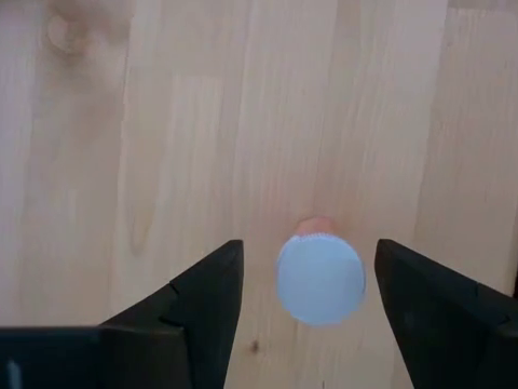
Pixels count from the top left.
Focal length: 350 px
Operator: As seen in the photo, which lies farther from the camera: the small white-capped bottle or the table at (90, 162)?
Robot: The table
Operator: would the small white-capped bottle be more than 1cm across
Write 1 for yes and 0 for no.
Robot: 1
